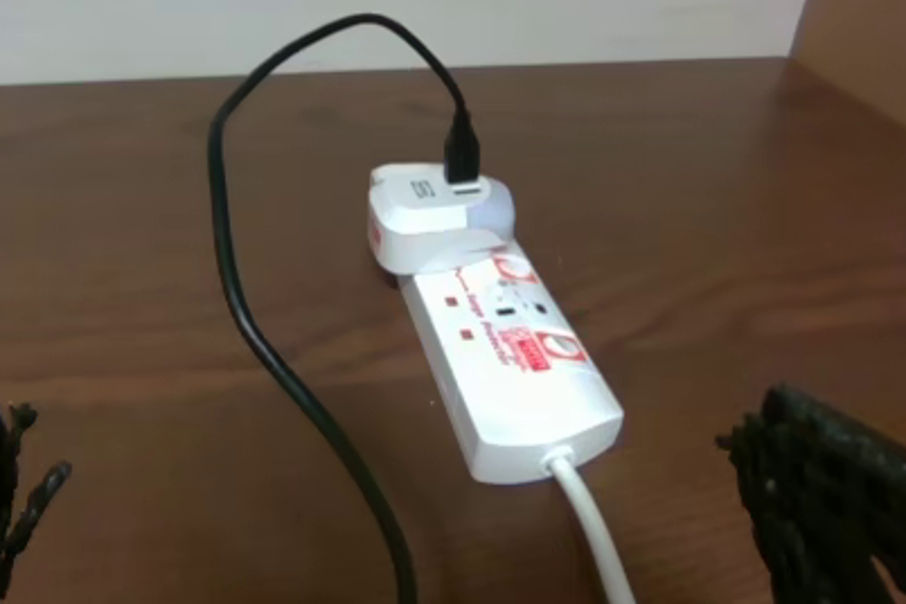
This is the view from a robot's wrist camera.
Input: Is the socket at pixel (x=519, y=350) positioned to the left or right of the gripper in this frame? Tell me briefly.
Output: Right.
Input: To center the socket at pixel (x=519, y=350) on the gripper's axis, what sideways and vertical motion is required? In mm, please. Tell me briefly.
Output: It's 64 millimeters right and 116 millimeters down.
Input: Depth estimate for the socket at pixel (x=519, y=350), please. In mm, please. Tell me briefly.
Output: Looks like 311 millimeters.
